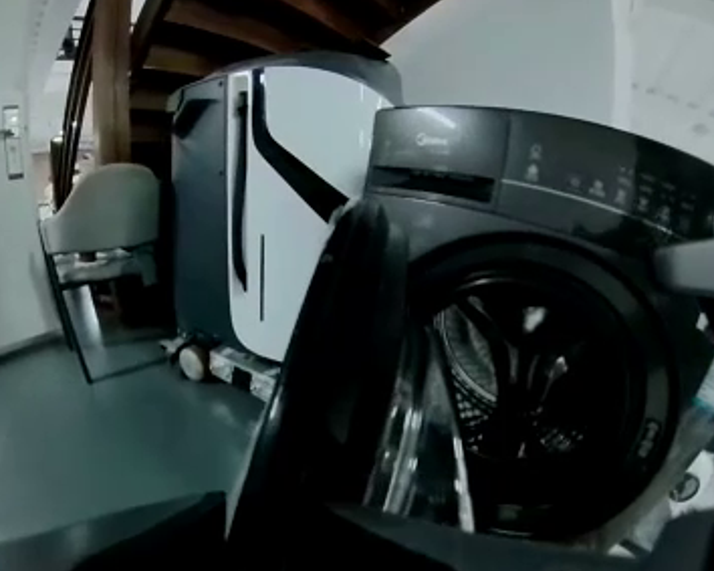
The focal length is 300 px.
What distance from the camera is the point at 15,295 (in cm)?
82.8

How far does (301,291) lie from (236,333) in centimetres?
26.5

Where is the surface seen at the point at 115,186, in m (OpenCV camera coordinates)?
(-0.695, -0.341, 0.731)

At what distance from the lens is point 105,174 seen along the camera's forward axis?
2.263 feet

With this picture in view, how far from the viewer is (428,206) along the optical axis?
455mm

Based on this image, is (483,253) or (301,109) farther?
(301,109)

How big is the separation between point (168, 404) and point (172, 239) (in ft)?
1.907

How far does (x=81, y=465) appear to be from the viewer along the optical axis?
1.647 ft

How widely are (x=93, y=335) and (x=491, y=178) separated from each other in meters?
1.689

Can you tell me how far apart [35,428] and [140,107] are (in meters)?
1.646

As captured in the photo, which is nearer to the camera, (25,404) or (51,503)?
(51,503)

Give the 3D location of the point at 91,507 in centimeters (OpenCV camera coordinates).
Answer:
(-59.9, 52.1, 40.8)

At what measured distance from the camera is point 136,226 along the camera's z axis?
84.1 centimetres

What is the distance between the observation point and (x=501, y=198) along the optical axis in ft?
1.304

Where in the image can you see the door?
[305, 394]

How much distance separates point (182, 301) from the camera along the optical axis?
3.069 ft

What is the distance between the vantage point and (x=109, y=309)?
4.639ft

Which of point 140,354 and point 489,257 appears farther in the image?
point 140,354
